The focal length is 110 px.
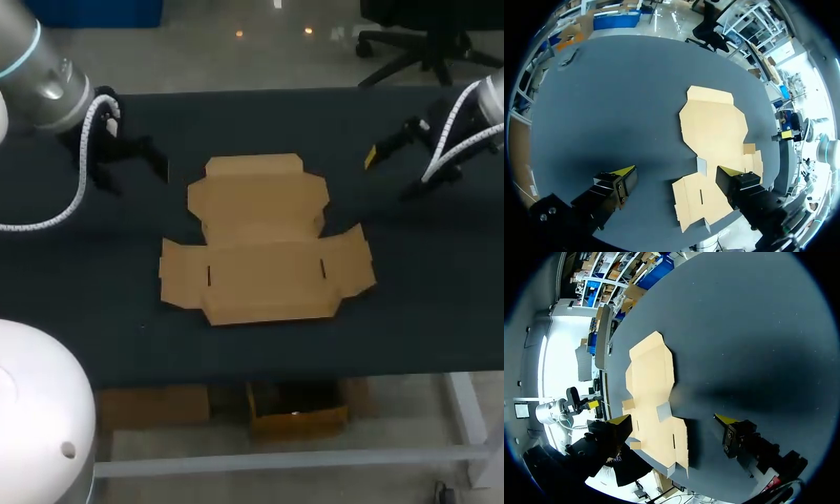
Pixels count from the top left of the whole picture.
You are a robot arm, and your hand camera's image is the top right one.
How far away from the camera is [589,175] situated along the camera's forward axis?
15.5cm

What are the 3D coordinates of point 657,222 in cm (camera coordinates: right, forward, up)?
(-4.4, 18.3, -21.3)

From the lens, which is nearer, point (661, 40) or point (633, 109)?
point (633, 109)

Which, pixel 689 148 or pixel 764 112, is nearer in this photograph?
pixel 689 148

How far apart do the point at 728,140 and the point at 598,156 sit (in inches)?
13.07

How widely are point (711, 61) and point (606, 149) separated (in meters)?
0.458

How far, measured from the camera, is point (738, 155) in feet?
1.026

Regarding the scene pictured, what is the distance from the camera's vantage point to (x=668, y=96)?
0.849 feet

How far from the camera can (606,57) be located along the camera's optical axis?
0.212 metres

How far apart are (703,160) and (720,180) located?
0.135 m

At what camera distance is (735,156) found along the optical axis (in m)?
0.305

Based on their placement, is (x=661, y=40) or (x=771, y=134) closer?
(x=661, y=40)

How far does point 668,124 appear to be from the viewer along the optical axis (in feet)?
0.798

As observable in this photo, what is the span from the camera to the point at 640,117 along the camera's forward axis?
8.76 inches

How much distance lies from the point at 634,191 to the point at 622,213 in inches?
2.57

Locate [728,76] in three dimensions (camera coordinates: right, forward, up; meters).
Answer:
(0.216, 0.386, 0.223)

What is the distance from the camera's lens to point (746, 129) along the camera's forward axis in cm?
34.8

